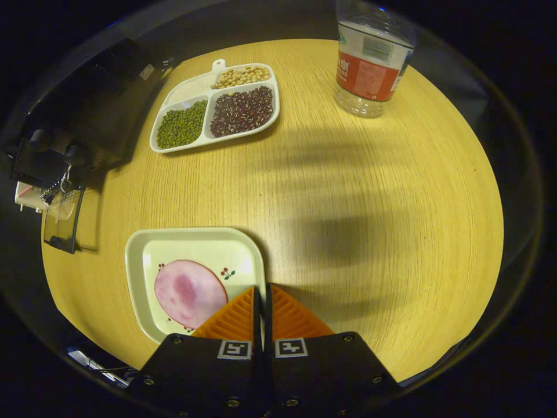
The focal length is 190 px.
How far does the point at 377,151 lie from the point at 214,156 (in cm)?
15.6

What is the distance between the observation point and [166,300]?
134 mm

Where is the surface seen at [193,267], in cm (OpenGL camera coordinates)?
(-7.2, -5.7, -14.0)

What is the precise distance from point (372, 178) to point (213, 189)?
5.55 inches

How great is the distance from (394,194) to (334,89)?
15.3cm

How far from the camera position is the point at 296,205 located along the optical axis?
0.15 meters

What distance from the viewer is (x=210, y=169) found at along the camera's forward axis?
0.16m

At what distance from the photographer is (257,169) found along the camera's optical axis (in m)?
0.16

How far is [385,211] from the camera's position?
0.450 ft

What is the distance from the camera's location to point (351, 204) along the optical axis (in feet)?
0.47

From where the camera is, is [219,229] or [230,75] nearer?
[219,229]

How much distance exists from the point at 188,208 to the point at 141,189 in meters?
0.08

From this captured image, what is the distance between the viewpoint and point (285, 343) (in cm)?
6.1

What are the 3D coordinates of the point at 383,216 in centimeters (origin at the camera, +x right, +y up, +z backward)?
(8.8, -0.7, -13.7)

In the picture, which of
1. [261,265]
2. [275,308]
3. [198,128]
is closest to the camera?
[275,308]

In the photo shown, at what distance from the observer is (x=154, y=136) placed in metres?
0.17
